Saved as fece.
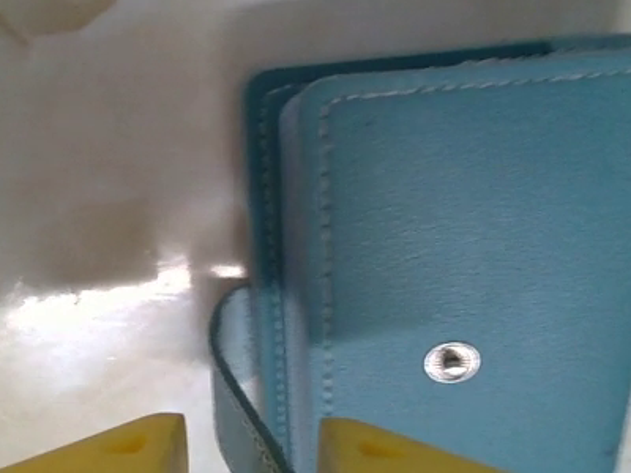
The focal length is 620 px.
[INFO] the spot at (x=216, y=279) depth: 11.8 centimetres
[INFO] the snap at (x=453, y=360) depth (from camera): 11.4 centimetres
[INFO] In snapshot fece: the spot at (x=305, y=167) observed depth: 9.4 centimetres
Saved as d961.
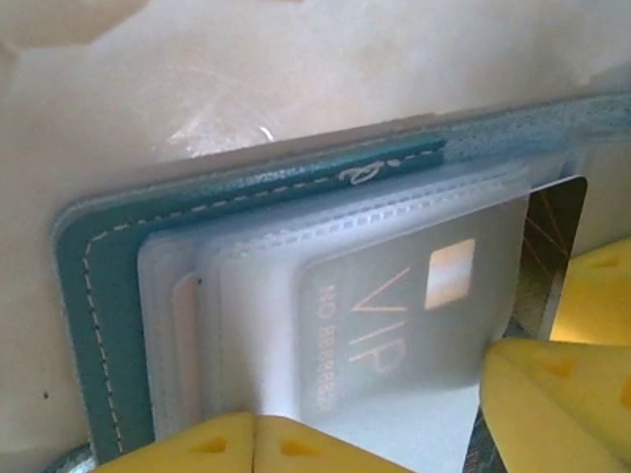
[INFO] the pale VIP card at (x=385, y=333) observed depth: 10.2 centimetres
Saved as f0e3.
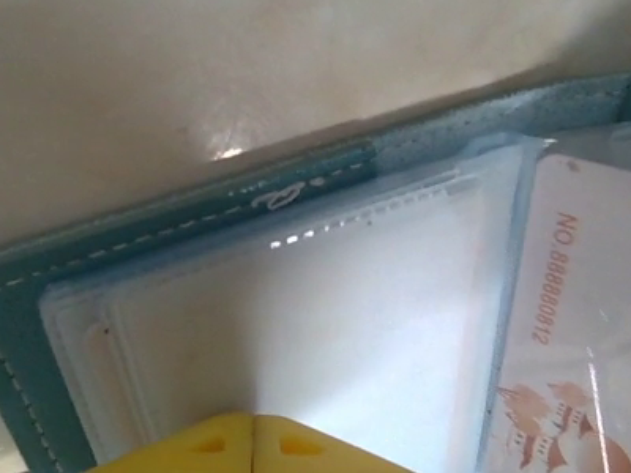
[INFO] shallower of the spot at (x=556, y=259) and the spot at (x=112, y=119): The spot at (x=112, y=119)
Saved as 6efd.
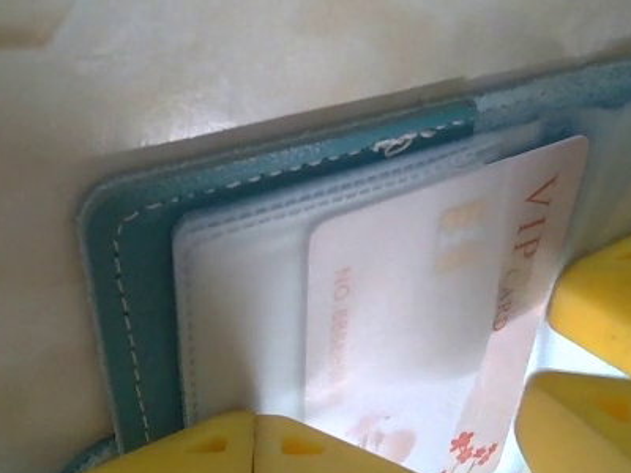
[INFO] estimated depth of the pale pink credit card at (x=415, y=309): 10.1 centimetres
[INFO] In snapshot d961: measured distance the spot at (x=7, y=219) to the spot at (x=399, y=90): 5.5 centimetres
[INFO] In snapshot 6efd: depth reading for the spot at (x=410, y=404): 11.3 centimetres
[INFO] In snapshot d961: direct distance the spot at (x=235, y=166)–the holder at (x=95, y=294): 2.4 centimetres
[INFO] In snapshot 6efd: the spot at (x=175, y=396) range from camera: 8.5 centimetres
